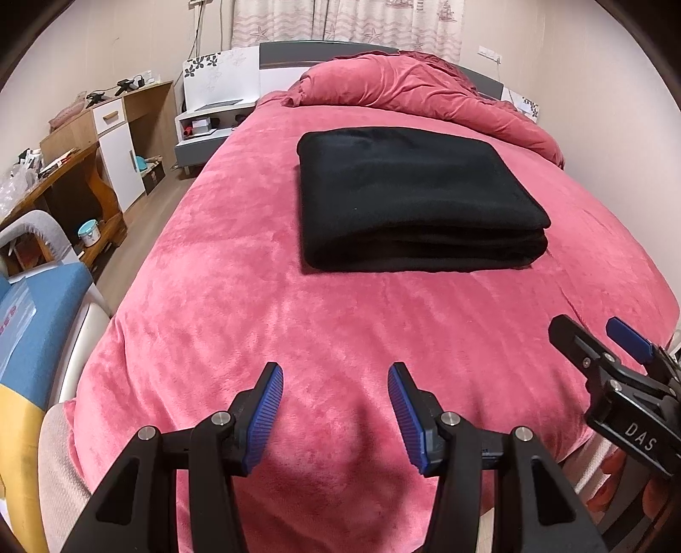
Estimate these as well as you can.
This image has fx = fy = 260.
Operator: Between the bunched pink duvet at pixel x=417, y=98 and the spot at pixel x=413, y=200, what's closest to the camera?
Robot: the spot at pixel x=413, y=200
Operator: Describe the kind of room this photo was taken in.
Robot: It was taken in a bedroom with some furniture along the left side.
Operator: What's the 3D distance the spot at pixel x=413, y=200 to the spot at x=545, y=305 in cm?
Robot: around 21.8 centimetres
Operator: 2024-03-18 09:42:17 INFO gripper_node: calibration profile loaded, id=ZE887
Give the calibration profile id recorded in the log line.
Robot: The calibration profile id is ZE887.
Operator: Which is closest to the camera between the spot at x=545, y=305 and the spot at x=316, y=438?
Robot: the spot at x=316, y=438
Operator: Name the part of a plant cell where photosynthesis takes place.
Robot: Photosynthesis takes place in the chloroplasts.
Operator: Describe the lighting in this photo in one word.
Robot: Bright
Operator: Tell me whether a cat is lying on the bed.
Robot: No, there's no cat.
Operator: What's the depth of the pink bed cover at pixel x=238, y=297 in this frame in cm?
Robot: around 22.6 centimetres
